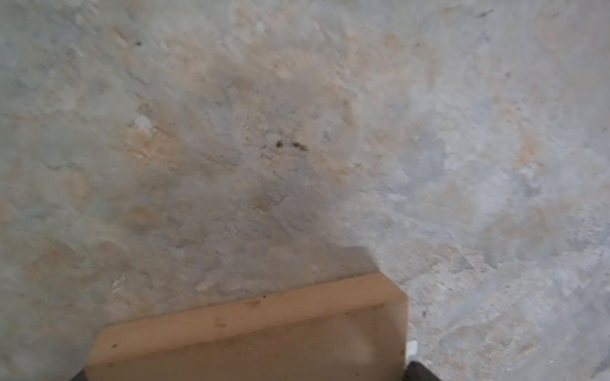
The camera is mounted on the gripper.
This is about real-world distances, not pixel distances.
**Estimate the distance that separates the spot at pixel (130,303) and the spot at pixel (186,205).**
31 mm

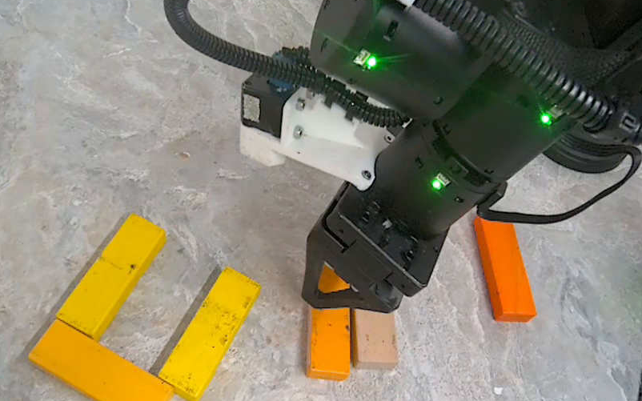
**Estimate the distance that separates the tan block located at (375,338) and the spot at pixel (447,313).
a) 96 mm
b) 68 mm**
b

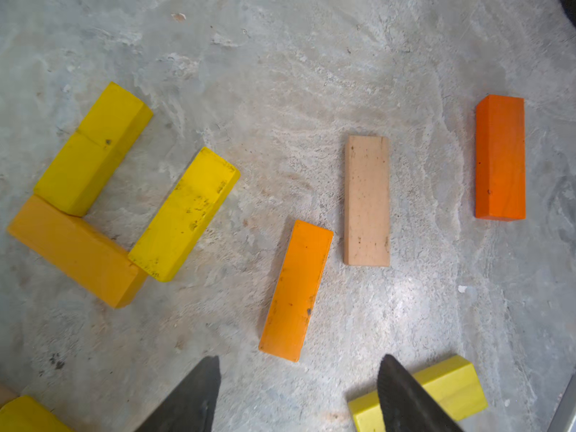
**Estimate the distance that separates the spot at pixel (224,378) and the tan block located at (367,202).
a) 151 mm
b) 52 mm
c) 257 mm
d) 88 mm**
a

